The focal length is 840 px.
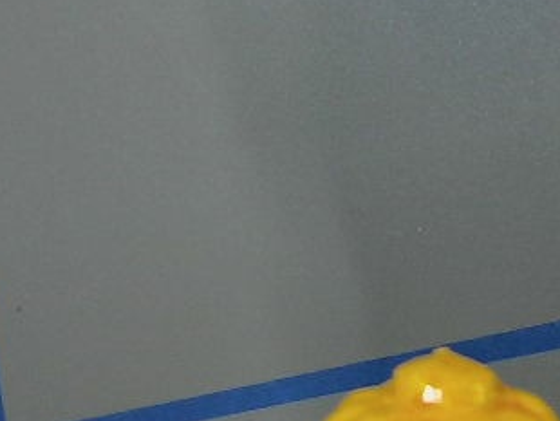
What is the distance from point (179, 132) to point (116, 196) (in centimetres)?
3.9

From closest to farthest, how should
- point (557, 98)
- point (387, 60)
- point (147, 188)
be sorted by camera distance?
point (557, 98) → point (387, 60) → point (147, 188)

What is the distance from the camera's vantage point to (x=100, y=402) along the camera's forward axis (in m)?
0.365

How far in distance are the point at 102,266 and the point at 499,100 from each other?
181 millimetres

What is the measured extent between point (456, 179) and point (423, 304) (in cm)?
5.0

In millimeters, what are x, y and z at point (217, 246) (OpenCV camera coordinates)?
(-25, 15, 350)

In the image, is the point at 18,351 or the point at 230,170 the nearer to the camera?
the point at 230,170

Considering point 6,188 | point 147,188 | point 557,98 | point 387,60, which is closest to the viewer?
point 557,98

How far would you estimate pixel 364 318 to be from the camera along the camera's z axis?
328mm

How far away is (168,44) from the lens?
1.186 feet

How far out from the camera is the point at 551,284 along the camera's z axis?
0.305 meters

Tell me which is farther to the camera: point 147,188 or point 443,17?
point 147,188

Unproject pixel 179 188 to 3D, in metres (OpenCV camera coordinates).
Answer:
(-0.042, -0.009, 0.357)

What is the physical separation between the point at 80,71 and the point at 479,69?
0.572 feet

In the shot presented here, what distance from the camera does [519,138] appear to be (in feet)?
1.020

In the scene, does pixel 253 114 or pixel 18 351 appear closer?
pixel 253 114

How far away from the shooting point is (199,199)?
1.161ft

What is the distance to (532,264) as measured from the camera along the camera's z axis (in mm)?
308

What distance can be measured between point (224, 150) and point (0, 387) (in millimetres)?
146

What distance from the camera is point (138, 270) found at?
0.362 meters

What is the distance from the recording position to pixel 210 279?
35.1 cm

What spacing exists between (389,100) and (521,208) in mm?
67

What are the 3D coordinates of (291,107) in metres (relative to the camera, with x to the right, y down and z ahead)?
(0.005, -0.042, 0.342)
